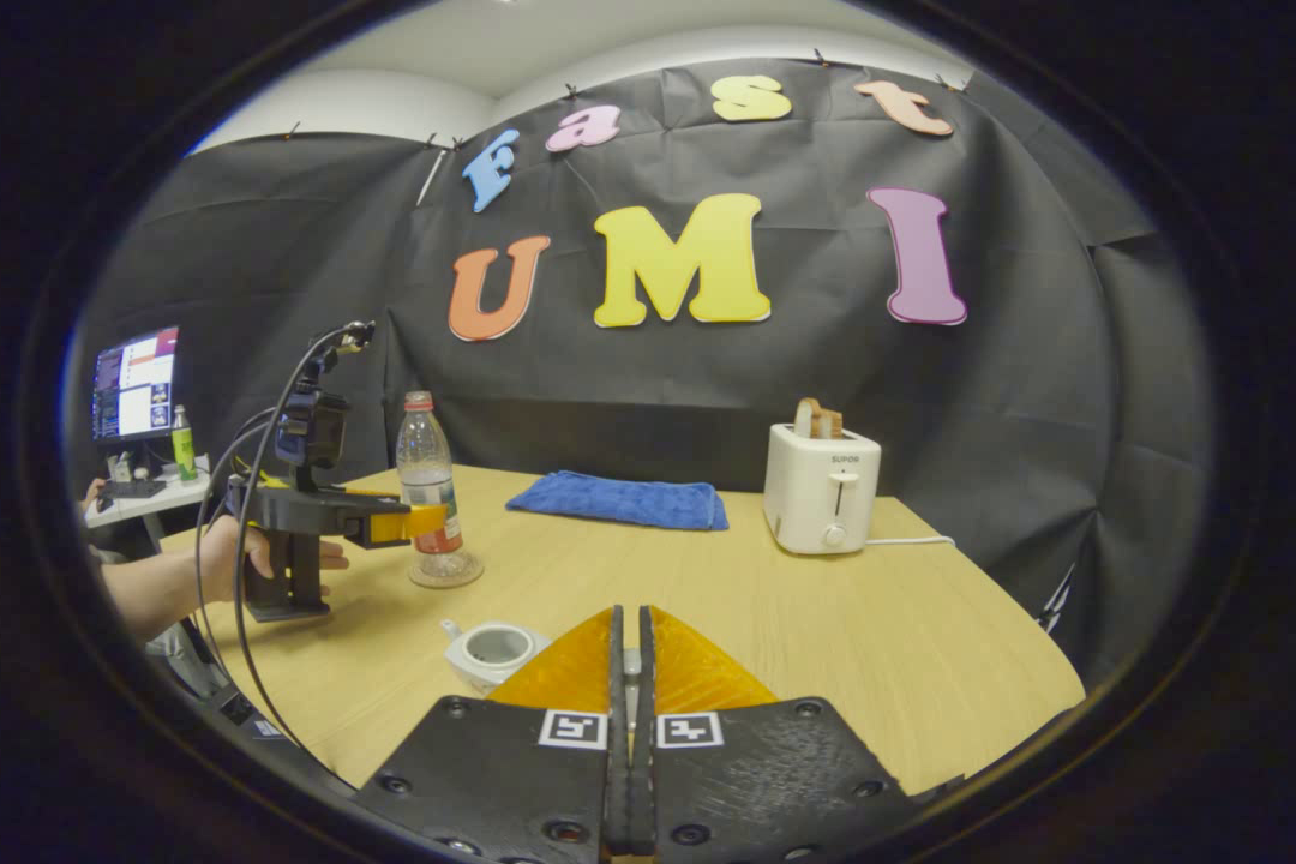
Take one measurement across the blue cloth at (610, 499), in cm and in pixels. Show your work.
True size ≈ 35.4 cm
Edges: (523, 492), (723, 508)
Size in pixels = √((723 − 523)² + (508 − 492)²) = 201 px
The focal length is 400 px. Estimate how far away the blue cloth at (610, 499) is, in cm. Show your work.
Distance = focal length × true size ÷ size in pixels = 400 × 35.4 ÷ 201 = 70.4 cm
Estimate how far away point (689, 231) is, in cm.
65.3
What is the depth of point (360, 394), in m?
1.098
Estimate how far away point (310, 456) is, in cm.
22.3
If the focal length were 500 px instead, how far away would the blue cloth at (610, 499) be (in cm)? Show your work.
Distance = focal length × true size ÷ size in pixels = 500 × 35.4 ÷ 201 = 88.1 cm
